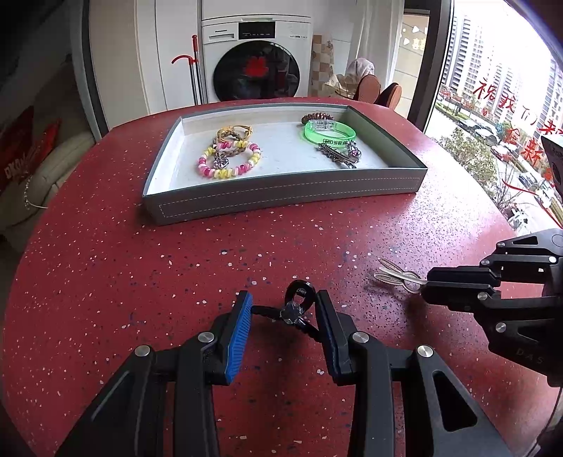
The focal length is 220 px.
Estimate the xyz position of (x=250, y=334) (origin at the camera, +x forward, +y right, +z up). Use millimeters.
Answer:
(125, -21, -58)

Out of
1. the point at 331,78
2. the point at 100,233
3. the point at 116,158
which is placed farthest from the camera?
the point at 331,78

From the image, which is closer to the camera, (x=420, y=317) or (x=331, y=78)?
(x=420, y=317)

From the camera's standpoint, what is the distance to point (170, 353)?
0.229ft

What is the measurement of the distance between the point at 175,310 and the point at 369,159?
0.893 feet

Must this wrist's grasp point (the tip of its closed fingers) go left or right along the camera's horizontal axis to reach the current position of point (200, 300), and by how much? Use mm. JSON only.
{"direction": "left", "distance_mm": 57}

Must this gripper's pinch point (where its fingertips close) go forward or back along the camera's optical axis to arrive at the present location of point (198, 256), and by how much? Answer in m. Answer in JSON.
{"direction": "forward", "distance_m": 0.029}

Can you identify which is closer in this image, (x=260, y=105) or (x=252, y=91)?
(x=260, y=105)

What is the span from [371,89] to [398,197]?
83.9 cm

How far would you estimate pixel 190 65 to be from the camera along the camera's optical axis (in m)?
0.69

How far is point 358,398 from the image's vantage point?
0.05 m

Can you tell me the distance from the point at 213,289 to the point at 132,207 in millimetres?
144

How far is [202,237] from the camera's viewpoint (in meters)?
0.17

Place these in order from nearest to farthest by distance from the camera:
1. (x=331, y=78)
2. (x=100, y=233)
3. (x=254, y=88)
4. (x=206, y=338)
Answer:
(x=206, y=338) < (x=100, y=233) < (x=331, y=78) < (x=254, y=88)

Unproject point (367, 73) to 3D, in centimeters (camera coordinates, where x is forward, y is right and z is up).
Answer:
(76.7, 40.8, 81.6)

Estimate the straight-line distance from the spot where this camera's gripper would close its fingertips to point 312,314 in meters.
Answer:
0.02

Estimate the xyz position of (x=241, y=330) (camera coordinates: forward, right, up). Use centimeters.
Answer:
(9.1, -1.9, -4.1)

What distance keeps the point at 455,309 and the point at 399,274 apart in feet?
0.17

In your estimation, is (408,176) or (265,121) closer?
(408,176)

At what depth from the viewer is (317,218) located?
0.619ft

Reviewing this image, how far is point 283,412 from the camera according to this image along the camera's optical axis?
9.5cm

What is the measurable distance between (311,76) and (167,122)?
3.673ft

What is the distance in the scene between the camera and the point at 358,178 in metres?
0.19

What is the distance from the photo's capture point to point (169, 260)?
0.16 metres

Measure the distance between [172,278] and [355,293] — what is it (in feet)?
0.44

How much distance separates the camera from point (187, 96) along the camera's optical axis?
3.224 feet

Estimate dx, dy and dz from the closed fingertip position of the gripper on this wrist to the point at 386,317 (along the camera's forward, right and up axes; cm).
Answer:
(0.2, 7.2, -1.9)
